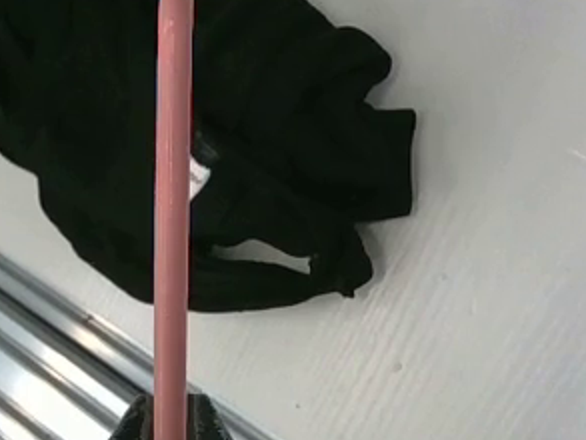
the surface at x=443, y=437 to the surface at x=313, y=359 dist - 6.8 cm
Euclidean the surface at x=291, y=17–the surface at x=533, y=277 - 15.3 cm
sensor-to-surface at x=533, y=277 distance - 34.5 cm
